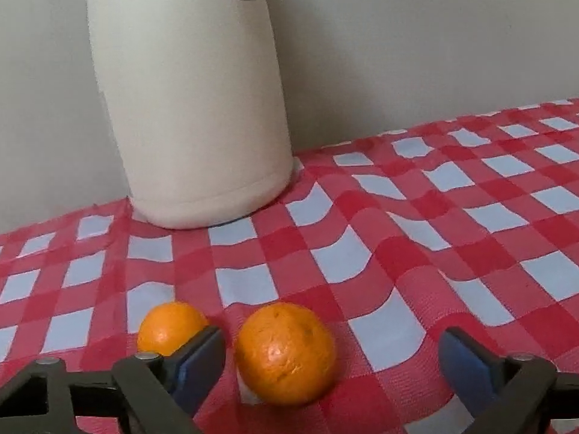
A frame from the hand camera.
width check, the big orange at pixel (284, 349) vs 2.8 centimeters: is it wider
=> yes
